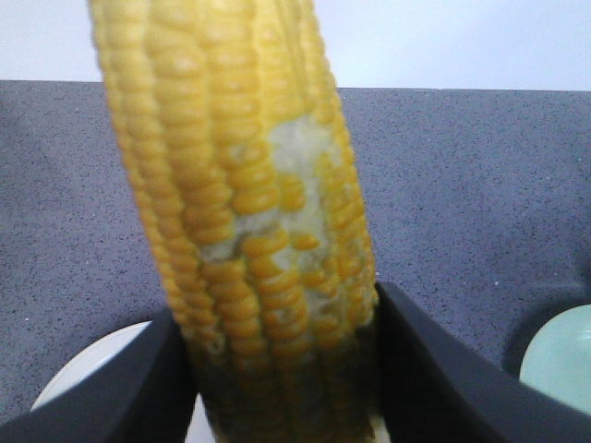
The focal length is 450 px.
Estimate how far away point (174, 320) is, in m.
0.096
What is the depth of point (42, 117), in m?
0.540
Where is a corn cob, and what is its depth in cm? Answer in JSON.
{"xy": [224, 105], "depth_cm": 7.4}
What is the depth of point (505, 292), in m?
0.431
